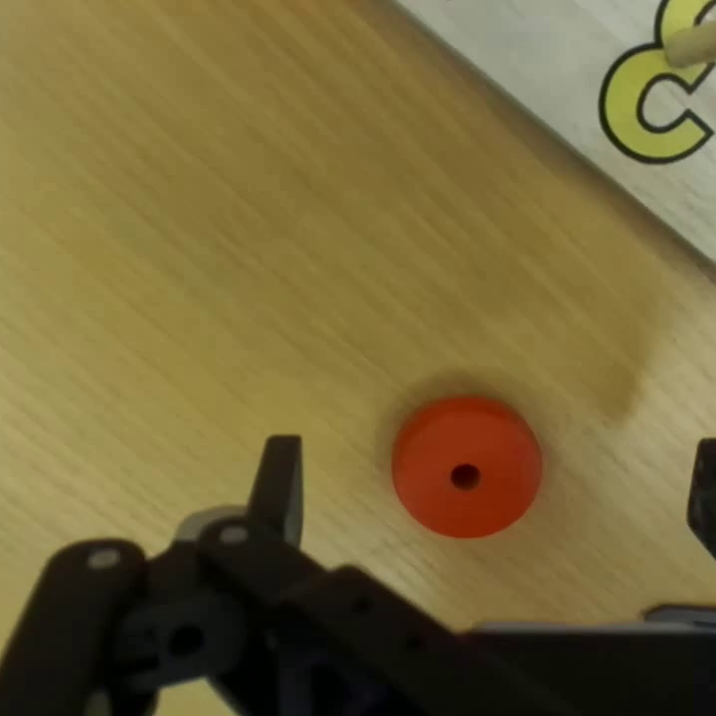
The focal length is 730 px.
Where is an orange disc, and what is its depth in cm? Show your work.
Position in the image: (466, 448)
Endpoints: (393, 466), (541, 466)
Apparent span = 541 - 393 = 148 px
True span ~ 3.6 cm
Distance = focal length * true span / apparent span = 730 * 3.6 / 148 = 17.8 cm
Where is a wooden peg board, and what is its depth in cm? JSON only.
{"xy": [710, 135], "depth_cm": 14.8}
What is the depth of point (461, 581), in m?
0.20
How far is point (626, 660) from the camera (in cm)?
9.0
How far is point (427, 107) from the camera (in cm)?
15.9
